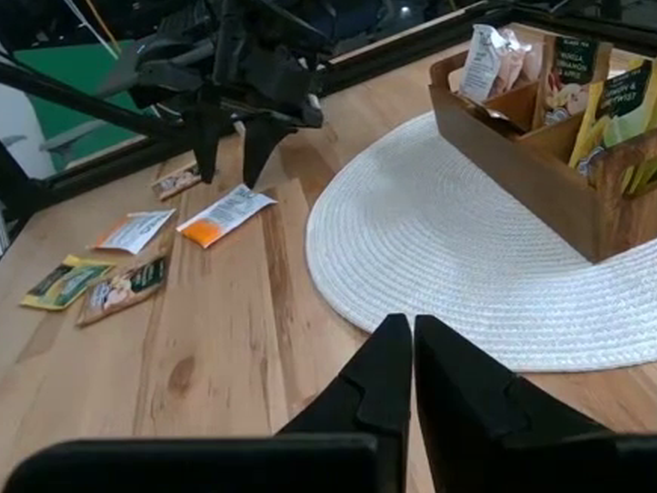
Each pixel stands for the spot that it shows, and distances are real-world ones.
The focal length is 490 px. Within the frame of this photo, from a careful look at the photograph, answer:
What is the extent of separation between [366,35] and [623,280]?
3.12 metres

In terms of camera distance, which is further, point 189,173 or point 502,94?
point 189,173

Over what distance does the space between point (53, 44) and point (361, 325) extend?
3510 millimetres

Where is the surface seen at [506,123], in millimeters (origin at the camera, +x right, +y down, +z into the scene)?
(126, -87, 341)

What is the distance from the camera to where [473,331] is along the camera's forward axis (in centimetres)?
26.2

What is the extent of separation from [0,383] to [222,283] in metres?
0.18

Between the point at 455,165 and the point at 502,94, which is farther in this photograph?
the point at 455,165

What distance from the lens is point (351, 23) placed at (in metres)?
2.97

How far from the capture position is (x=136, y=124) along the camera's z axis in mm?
669

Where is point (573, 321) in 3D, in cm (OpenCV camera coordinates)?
(12.6, 3.8, 24.3)

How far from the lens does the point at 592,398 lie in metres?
0.21

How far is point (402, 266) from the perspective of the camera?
1.076 feet

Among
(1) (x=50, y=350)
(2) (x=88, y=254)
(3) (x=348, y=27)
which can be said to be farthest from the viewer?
(3) (x=348, y=27)

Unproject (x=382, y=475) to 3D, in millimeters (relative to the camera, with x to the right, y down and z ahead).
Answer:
(4, 17, 36)

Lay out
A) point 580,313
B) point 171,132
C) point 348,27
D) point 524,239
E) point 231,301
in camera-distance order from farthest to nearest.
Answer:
point 348,27
point 171,132
point 231,301
point 524,239
point 580,313

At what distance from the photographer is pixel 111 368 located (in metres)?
0.36

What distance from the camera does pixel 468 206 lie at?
355 mm

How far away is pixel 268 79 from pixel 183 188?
19.8 centimetres

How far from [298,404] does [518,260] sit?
0.505ft

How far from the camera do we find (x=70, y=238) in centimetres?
58.0

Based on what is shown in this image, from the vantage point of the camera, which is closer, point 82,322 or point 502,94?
point 502,94

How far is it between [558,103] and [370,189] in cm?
16.2

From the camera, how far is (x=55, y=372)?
0.38m
